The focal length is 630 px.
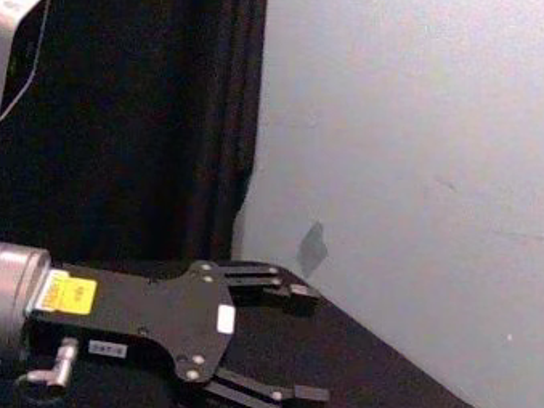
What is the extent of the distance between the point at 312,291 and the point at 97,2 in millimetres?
674

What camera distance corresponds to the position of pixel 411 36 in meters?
0.65

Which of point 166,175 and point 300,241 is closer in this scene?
point 300,241

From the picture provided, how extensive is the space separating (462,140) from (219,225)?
48.9cm

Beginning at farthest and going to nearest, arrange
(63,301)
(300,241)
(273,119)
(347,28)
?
1. (273,119)
2. (300,241)
3. (347,28)
4. (63,301)

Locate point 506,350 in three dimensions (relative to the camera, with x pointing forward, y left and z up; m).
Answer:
(0.518, -0.201, -0.126)

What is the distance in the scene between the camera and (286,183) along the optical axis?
87.8 centimetres

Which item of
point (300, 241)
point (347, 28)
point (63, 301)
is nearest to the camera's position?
point (63, 301)

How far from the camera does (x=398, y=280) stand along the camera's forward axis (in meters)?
0.65

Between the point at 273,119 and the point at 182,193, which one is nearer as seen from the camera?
the point at 273,119

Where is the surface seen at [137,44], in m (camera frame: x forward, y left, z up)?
(0.938, 0.187, 0.223)

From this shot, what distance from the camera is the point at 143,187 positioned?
988 millimetres

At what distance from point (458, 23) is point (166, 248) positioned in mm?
597

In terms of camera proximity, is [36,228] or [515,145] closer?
[515,145]

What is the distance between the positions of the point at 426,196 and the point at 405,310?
0.400 feet

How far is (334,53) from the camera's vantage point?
30.59 inches

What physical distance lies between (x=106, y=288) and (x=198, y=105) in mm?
651

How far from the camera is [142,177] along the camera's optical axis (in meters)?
0.98

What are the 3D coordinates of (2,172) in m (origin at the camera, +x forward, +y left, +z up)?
(0.909, 0.364, 0.040)

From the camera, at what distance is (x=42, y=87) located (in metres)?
0.90

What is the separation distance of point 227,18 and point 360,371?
0.56 meters

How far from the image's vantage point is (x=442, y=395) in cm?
55.1

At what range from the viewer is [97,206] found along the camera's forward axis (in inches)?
38.14
